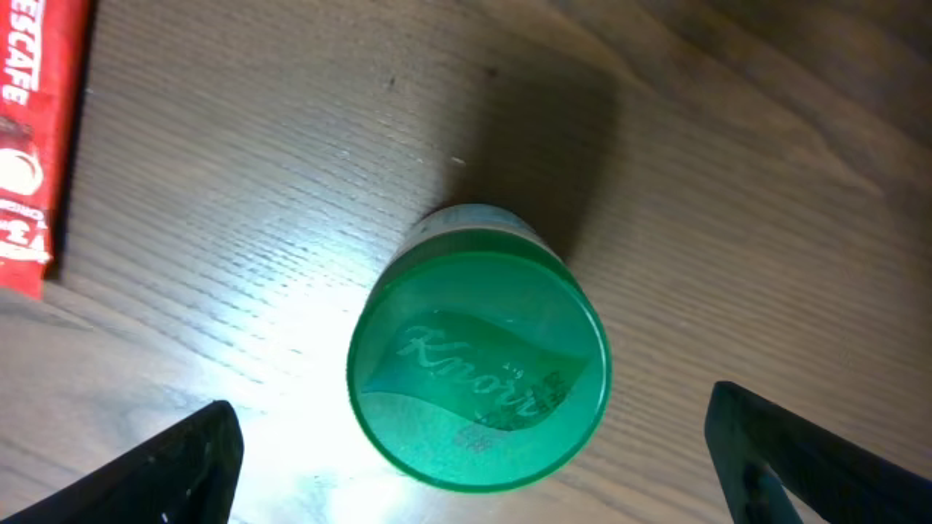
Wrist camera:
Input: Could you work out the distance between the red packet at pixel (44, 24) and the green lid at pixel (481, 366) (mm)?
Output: Roughly 194 mm.
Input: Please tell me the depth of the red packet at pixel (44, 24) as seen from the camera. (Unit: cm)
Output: The red packet at pixel (44, 24) sits about 16.5 cm away.
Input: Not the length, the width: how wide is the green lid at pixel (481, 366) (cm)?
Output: Around 6.3 cm across.
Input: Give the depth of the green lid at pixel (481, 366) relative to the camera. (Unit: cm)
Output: Maybe 11.3 cm.
